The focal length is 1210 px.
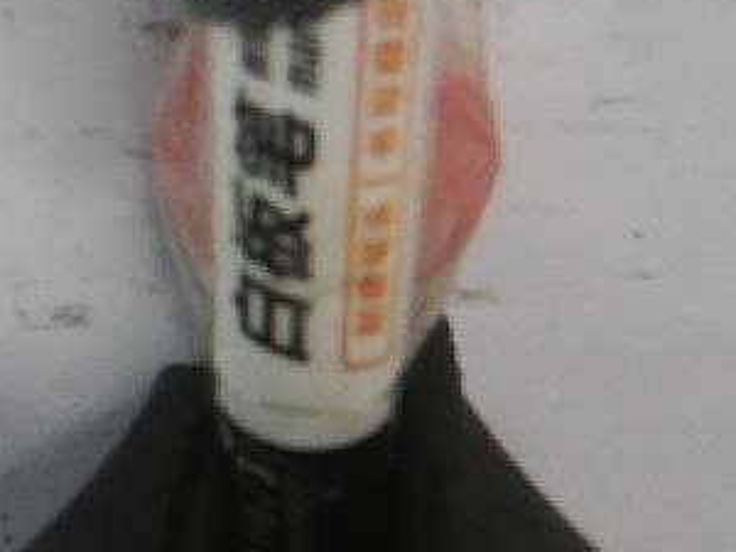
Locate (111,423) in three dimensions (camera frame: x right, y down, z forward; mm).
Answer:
(-26, 15, 125)

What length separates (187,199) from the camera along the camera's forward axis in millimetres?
98

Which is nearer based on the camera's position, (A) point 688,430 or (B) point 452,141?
(B) point 452,141

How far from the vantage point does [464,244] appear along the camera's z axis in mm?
101

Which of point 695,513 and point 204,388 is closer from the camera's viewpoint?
point 204,388

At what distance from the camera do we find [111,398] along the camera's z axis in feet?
0.405

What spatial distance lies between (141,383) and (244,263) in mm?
40

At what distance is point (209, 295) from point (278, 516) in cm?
1.9

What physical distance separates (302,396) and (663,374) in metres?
0.046

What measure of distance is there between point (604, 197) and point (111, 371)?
0.051m

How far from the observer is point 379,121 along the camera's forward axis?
8.0cm

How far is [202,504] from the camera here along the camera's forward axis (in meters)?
0.089

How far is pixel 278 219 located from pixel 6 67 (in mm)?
38

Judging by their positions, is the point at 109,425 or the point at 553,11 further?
the point at 109,425

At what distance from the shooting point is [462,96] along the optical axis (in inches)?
3.62

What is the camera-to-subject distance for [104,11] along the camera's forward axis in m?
0.104

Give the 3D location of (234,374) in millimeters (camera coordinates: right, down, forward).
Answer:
(-10, 8, 93)

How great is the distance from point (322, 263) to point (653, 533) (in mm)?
63

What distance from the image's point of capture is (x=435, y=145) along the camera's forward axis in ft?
0.298

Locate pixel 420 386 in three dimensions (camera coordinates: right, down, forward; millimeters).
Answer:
(5, 10, 110)

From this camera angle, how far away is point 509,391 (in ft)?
0.406
